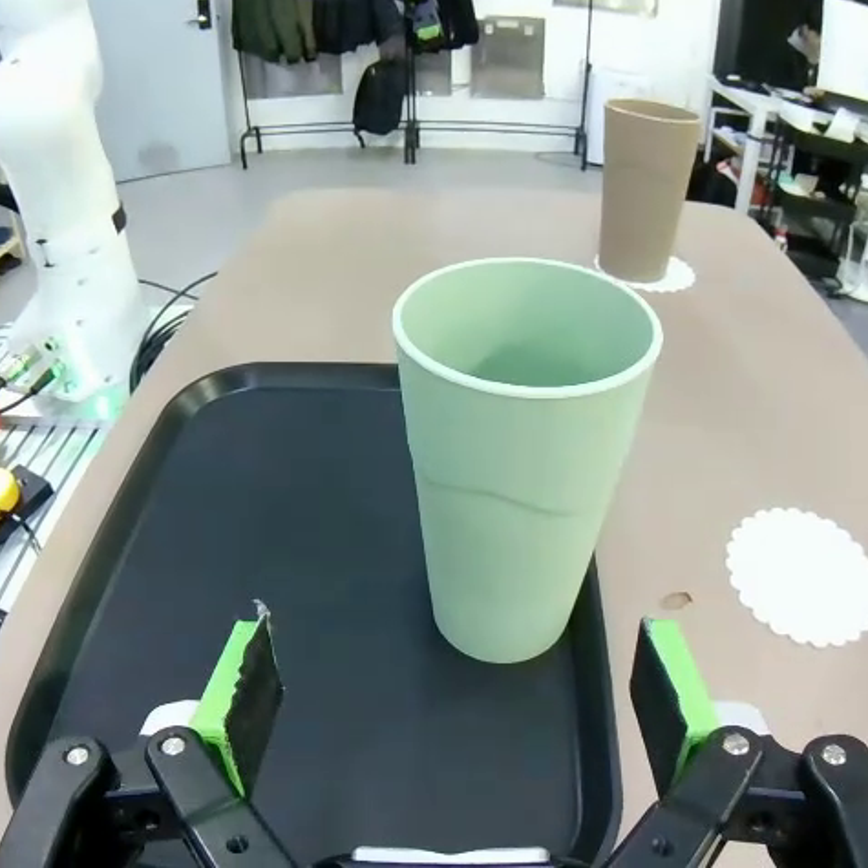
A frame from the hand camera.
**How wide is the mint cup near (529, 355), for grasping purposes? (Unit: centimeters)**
about 7.2 cm

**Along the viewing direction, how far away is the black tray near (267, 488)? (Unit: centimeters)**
about 37.5 cm

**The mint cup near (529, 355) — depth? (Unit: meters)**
about 0.257 m

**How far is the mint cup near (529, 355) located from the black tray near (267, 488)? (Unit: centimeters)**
about 18.8 cm

